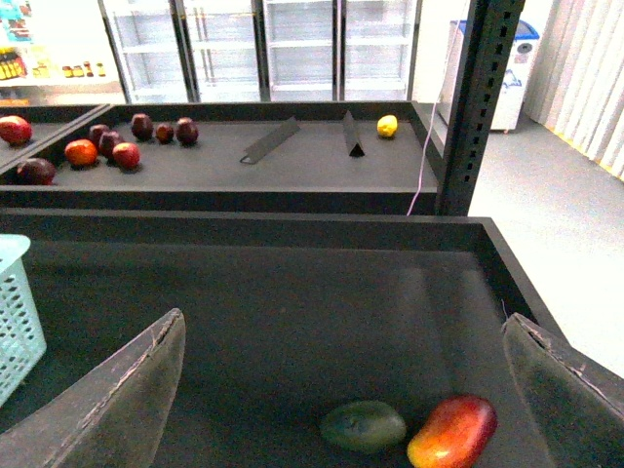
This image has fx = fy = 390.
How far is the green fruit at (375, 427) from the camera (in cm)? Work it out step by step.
True size: about 10.4 cm
Edges: (320, 427), (406, 427)
Apparent size = 406 - 320 = 86 px
Depth = focal length * true size / apparent size = 390 * 10.4 / 86 = 47.2 cm
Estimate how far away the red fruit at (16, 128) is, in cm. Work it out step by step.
True size: about 10.3 cm
Edges: (16, 116), (16, 144)
Apparent size = 144 - 116 = 28 px
Depth = focal length * true size / apparent size = 390 * 10.3 / 28 = 143.5 cm
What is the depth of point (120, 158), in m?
1.20
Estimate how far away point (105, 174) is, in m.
1.17
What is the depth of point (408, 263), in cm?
78.6
